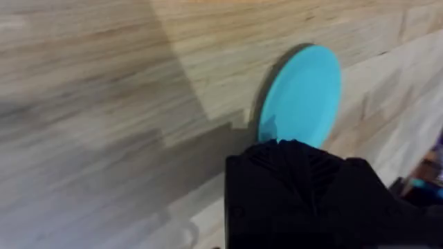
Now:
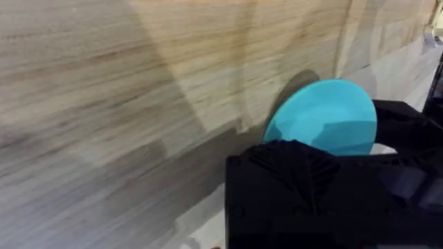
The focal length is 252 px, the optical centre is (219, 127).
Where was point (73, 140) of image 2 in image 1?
[76, 110]
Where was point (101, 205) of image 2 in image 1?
[103, 173]
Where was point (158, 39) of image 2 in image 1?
[155, 18]
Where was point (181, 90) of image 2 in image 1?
[181, 68]
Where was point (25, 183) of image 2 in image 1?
[34, 146]
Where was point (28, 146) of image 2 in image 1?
[35, 113]
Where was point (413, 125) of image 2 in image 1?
moved
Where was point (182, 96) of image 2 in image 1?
[180, 75]
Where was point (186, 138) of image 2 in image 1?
[185, 116]
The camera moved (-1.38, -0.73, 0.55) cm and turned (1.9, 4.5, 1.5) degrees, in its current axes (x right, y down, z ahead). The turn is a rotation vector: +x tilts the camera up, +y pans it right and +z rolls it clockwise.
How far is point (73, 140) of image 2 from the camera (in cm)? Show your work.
Match in image 1: (76, 110)
Lens distortion: small
Without the rotation = (76, 110) rotated by (-1.9, -4.5, -1.5) degrees = (48, 122)
Shift in x = 48 − 73 = -25 px
Pixels from centre = 48 − 219 = -171 px
Depth = (focal length × move right − pixels from centre × move ahead) ÷ shift = (252 × (-1.38) − (-171) × 0.55) ÷ (-25) = (-347.76 − (-94.05)) ÷ (-25) = -253.71 ÷ (-25) = 10.1 cm
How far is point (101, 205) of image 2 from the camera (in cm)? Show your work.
Match in image 1: (103, 173)
Lens distortion: small
Without the rotation = (103, 173) rotated by (-1.9, -4.5, -1.5) degrees = (79, 187)
Shift in x = 79 − 101 = -22 px
Pixels from centre = 79 − 219 = -140 px
Depth = (focal length × move right − pixels from centre × move ahead) ÷ shift = (252 × (-1.38) − (-140) × 0.55) ÷ (-22) = (-347.76 − (-77)) ÷ (-22) = -270.76 ÷ (-22) = 12.3 cm
